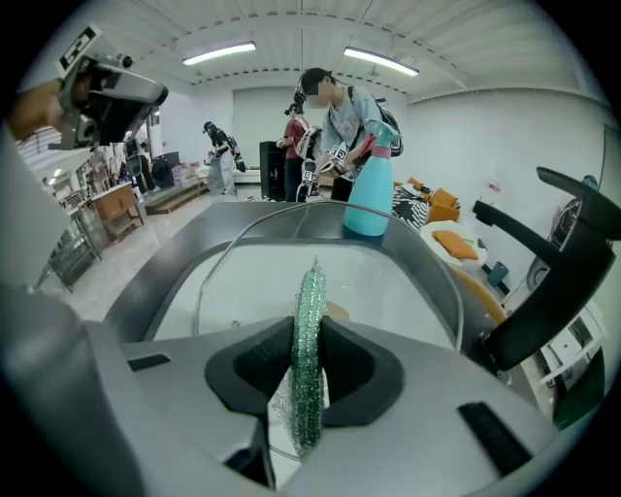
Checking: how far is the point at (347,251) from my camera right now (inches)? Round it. 9 in
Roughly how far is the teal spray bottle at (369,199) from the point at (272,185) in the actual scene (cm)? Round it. 270 cm
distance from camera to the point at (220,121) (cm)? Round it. 268 cm
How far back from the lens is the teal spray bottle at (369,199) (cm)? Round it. 22 cm
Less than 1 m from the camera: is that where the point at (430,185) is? No
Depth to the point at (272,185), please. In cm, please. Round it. 256 cm
